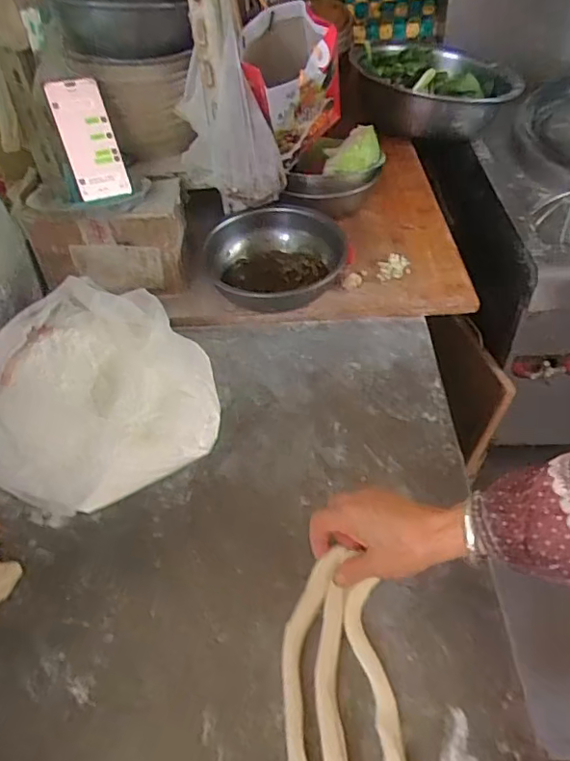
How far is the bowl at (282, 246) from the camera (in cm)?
85.3
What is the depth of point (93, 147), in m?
0.764
